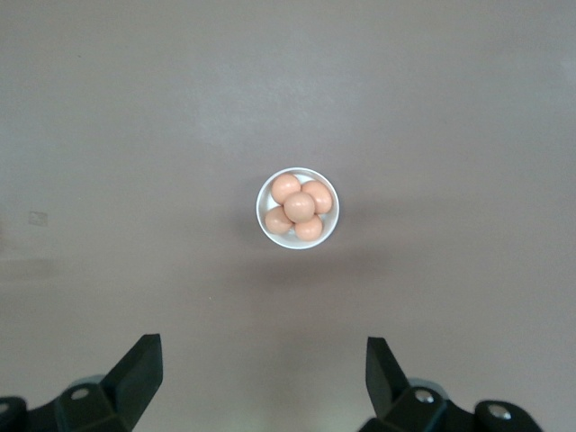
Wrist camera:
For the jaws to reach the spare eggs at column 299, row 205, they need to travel 2.7 cm right, 3.7 cm up and 34.4 cm forward.
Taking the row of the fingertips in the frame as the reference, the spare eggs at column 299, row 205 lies above it.
